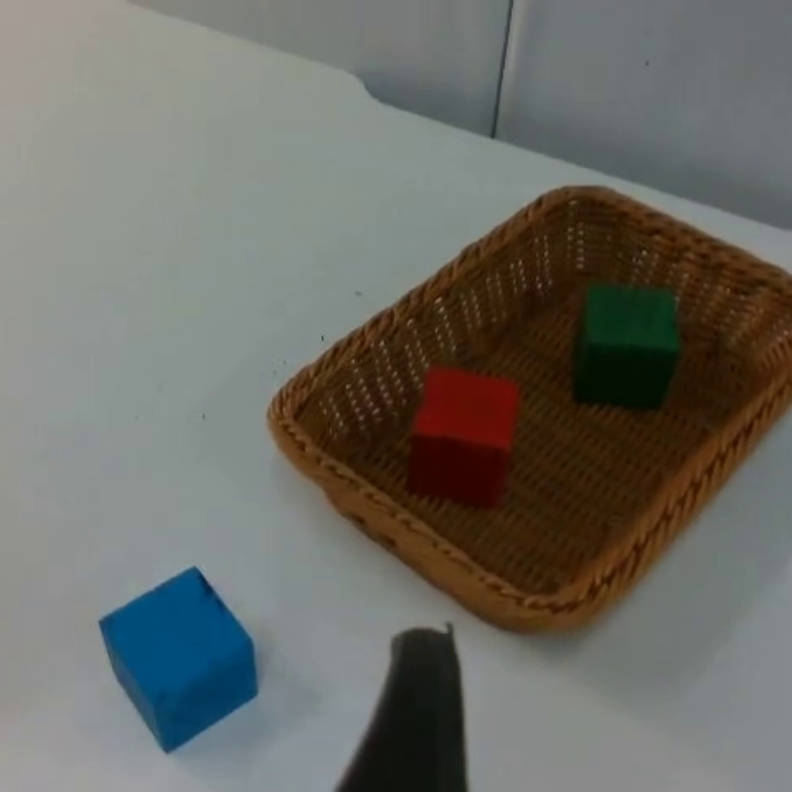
- In the wrist camera's frame, what's the left/right, up/down and forward/back translation from the green cube at 626,353 to the blue cube at 179,650?
A: left by 22.2 cm, then down by 13.5 cm, then back by 11.9 cm
B: right by 22.2 cm, then up by 13.5 cm, then back by 11.9 cm
C: right by 22.2 cm, then down by 13.5 cm, then back by 11.9 cm
D: left by 22.2 cm, then up by 13.5 cm, then back by 11.9 cm
- A
- Please state whether the basket at 608,482 is down or up from the blue cube at 179,650 in the image frame.
A: up
B: down
- A
- quick one: does the basket at 608,482 move right or left to get to the blue cube at 179,650?
A: right
B: left
- B
- From what you can see, is the red cube at 466,419 narrow enough to fit between fingers opened to 2 cm?
A: No
B: Yes
- A
- In the image, should the red cube at 466,419 move up or down to reach the blue cube at 179,650?
A: down
B: up
- A
- Is the green cube at 626,353 more than 2.3 cm in width?
A: Yes
B: No
- A
- Is the blue cube at 179,650 more than 10 cm in width?
A: Yes
B: No
- B
